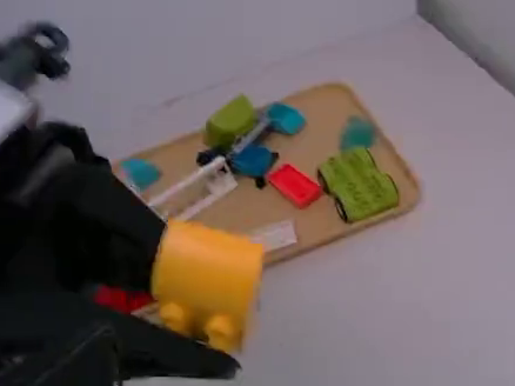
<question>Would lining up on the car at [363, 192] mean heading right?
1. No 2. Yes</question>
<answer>2</answer>
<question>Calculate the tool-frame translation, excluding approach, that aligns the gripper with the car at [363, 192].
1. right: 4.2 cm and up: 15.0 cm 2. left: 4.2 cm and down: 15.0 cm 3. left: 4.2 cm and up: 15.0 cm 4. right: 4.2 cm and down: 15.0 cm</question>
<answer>4</answer>
